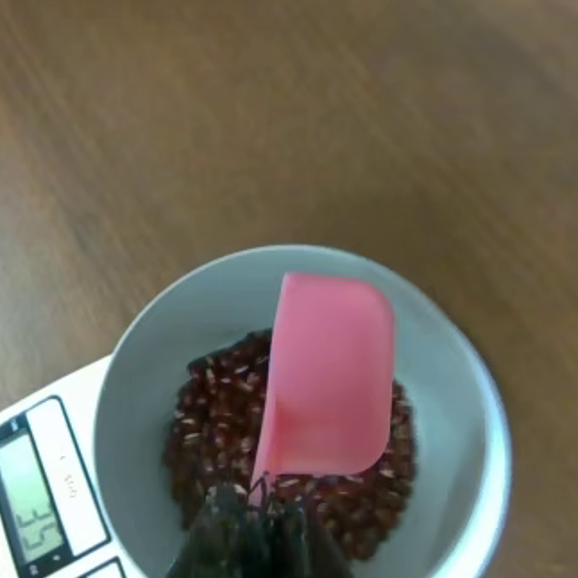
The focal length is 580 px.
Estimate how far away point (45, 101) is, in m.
0.354
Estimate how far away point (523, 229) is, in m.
0.292
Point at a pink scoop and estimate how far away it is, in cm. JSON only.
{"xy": [324, 430], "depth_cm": 10.2}
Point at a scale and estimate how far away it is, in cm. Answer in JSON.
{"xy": [54, 573], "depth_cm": 22.8}
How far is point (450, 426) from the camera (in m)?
0.191
